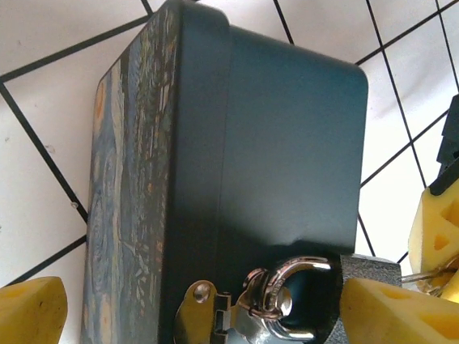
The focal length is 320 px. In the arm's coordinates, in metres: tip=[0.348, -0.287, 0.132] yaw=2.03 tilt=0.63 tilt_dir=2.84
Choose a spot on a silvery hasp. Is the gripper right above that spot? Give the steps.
Silvery hasp: at (193, 341)
Going straight down, the gripper lands at: (203, 294)
Gap right in the picture ≈ -0.007 m
Gap up in the picture ≈ -0.009 m
Picture right, in the arm's axes = (cos(yaw), sin(yaw)) = (cos(2.03), sin(2.03)) = (-0.443, 0.896)
Picture up, in the arm's axes = (-sin(yaw), cos(yaw)) = (-0.896, -0.443)
Move = gap right × picture right + gap up × picture up = -0.007 × (-0.443, 0.896) + (-0.009) × (-0.896, -0.443) = (0.011, -0.002) m
Target = tip + move = (0.348, -0.287) + (0.011, -0.002) = (0.359, -0.289) m
Distance to move = √(0.011² + (-0.002)²) = 0.011 m
Lined up (within 0.02 m)? 0.011 < 0.02, so yes
